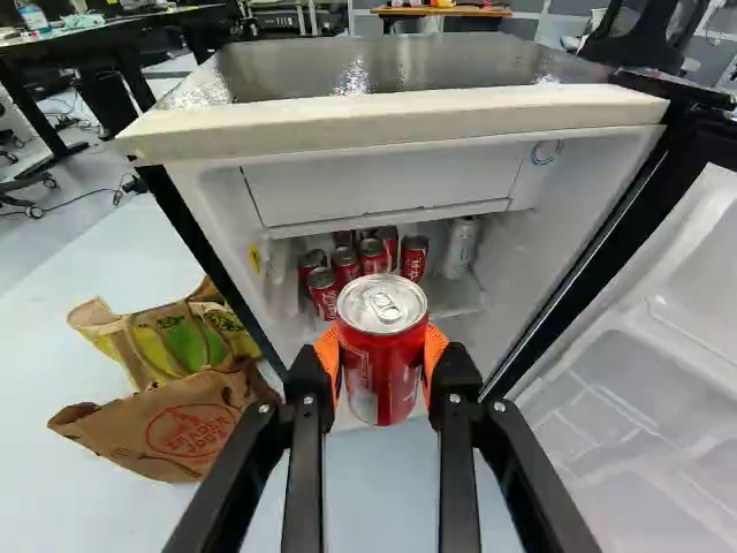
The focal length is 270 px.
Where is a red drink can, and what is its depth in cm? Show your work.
Pixel: (382, 376)
Edge pixels: (341, 350), (423, 350)
Size in pixels = 423 - 341 = 82 px
Physical size ≈ 5.0 cm
Distance = focal length × physical size / size in pixels = 270 × 5.0 / 82 = 16.5 cm
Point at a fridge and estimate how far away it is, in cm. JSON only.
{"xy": [403, 122], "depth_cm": 20.1}
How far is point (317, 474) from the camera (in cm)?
9.6
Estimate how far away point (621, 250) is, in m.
0.297
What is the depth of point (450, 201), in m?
0.323
